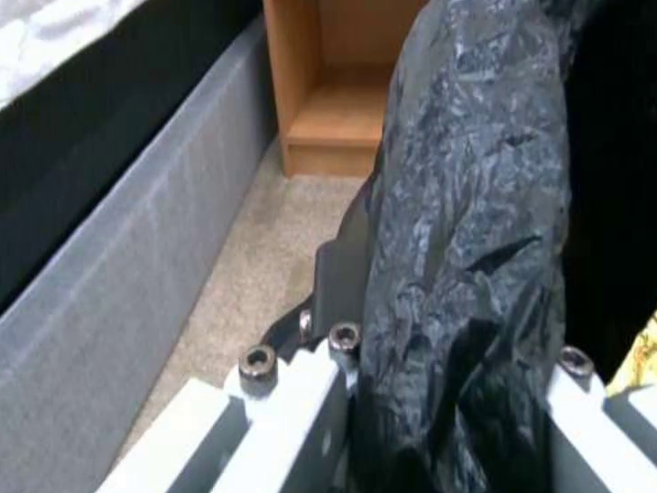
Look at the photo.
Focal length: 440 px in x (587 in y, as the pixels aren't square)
the spot at [270, 148]/the spot at [239, 302] farther from lens	the spot at [270, 148]
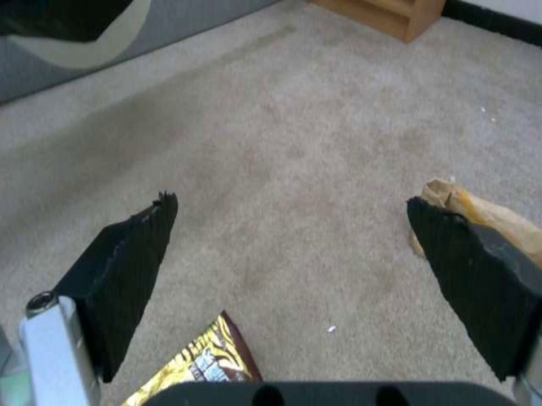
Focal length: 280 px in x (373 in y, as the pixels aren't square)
the spot at [266, 14]/the spot at [238, 39] farther from lens	the spot at [266, 14]
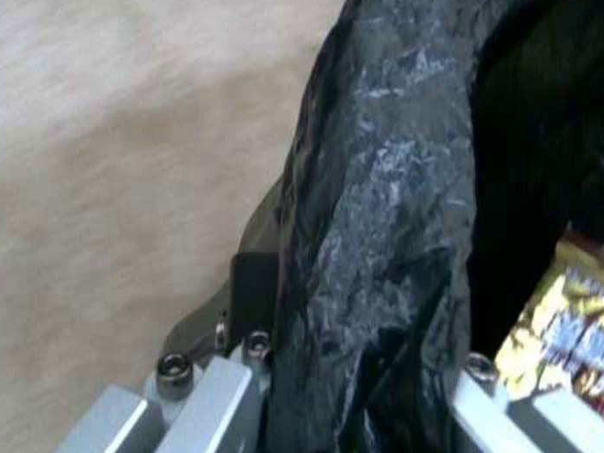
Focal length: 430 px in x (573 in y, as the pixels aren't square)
the spot at [29, 161]/the spot at [228, 76] farther from lens	the spot at [228, 76]
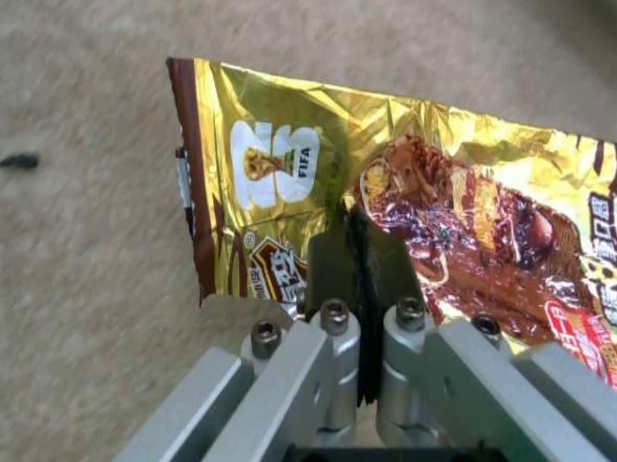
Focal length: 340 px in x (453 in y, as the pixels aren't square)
the spot at [47, 428]/the spot at [597, 68] farther from lens	the spot at [597, 68]
